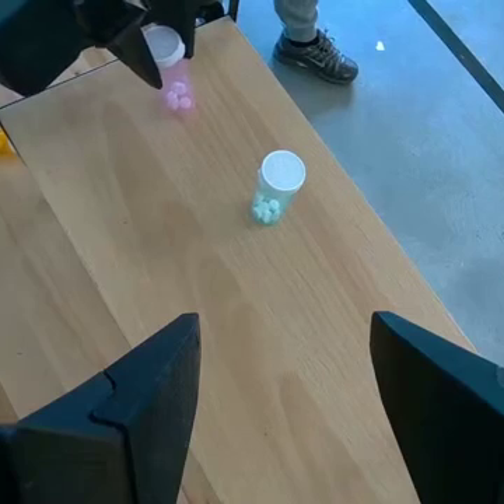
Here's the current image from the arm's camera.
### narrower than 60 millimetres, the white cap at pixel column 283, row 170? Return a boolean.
True

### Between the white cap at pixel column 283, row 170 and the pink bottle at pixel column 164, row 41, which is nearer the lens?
The white cap

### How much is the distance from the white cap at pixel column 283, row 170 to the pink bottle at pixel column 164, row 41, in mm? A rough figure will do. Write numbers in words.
One hundred thirty-one millimetres

